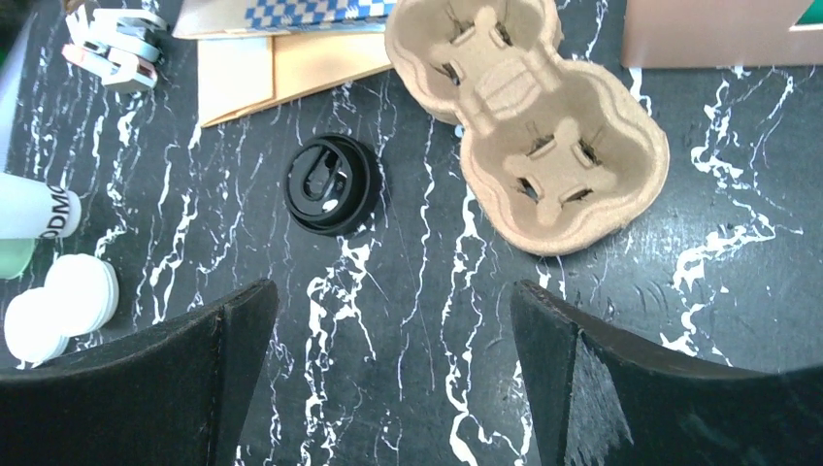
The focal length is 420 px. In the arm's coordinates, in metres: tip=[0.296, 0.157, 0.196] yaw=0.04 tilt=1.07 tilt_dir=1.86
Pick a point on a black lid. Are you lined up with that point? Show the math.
Black lid: pixel (333, 174)
Going straight down, the gripper lands at: (501, 290)
Error right in the image ~ -0.128 m
Error up in the image ~ 0.097 m
Image right, in the arm's axes = (cos(yaw), sin(yaw)) = (cos(0.04), sin(0.04)) = (0.999, 0.040)
Image up, in the arm's axes = (-sin(yaw), cos(yaw)) = (-0.040, 0.999)
Move = error right * image right + error up * image up = -0.128 * (0.999, 0.040) + 0.097 * (-0.040, 0.999) = (-0.132, 0.092) m
Goal = tip + move = (0.296, 0.157) + (-0.132, 0.092) = (0.164, 0.249) m
Length of the move = sqrt((-0.132)**2 + 0.092**2) = 0.161 m
Lined up (within 0.02 m)? 0.161 >= 0.02, so no
